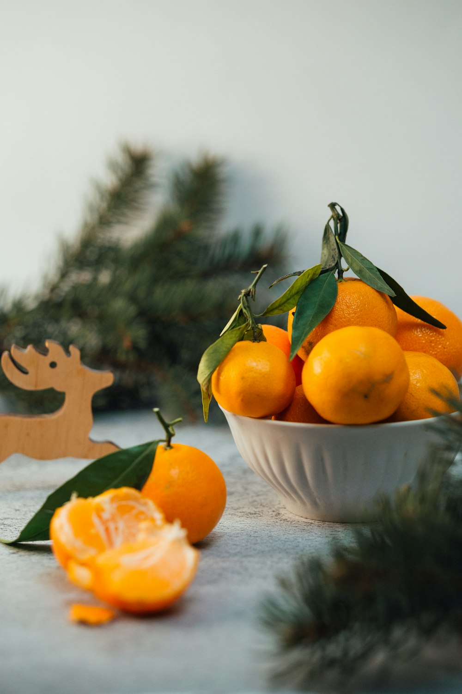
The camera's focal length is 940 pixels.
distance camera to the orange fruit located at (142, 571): 46 cm
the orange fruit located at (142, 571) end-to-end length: 6 cm
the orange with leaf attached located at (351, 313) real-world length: 7 cm
